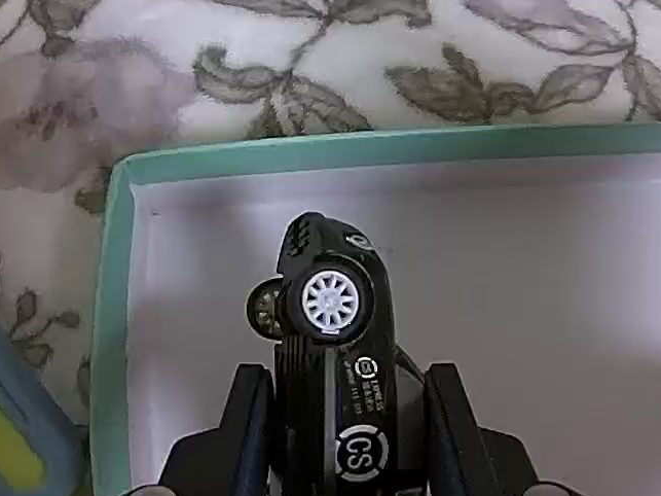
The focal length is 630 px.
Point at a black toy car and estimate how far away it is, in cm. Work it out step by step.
Position in the image: (344, 459)
Opposite edges: (277, 420), (422, 409)
Size in the image = sqrt((422 - 277)^2 + (420 - 409)^2) = 145 px
Actual size: about 2.5 cm
Depth = focal length * actual size / size in the image = 630 * 2.5 / 145 = 10.9 cm
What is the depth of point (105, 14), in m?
0.202
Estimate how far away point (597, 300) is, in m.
0.174
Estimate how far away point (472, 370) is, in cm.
16.4
